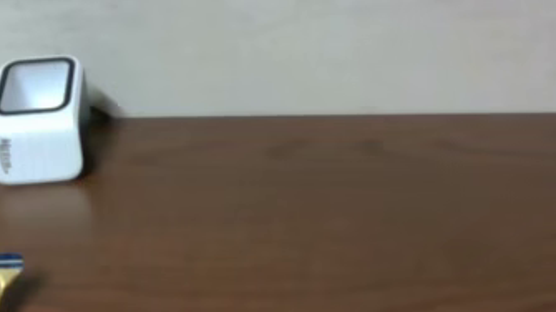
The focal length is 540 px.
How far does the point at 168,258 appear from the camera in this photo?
385 mm

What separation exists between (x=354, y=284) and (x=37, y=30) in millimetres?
432

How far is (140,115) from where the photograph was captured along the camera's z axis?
0.61 m

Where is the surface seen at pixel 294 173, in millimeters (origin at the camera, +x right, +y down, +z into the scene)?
(14, 16, 496)

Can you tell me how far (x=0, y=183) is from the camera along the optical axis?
1.571 feet

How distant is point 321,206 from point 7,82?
316mm

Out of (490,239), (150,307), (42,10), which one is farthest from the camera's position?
(42,10)

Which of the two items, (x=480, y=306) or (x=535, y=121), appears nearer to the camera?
(x=480, y=306)

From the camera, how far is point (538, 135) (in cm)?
56.6

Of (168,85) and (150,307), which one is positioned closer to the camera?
(150,307)

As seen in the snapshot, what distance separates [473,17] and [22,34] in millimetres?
470

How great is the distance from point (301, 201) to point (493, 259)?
0.15 meters

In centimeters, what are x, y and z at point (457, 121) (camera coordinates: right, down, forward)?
(18.7, -3.5, 59.4)

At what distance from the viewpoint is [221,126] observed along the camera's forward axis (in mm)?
586

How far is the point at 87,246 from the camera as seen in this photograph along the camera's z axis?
396 mm

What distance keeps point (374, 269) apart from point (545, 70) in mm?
338

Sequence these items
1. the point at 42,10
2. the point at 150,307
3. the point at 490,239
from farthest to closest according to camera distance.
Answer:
the point at 42,10, the point at 490,239, the point at 150,307

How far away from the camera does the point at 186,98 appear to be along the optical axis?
602mm

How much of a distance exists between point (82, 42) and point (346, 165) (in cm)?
31.1

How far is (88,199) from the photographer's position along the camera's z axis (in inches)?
17.98

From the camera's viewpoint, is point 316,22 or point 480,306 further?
point 316,22

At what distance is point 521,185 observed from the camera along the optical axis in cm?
48.1

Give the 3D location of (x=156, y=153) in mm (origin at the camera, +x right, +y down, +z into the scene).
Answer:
(-123, -2, 534)
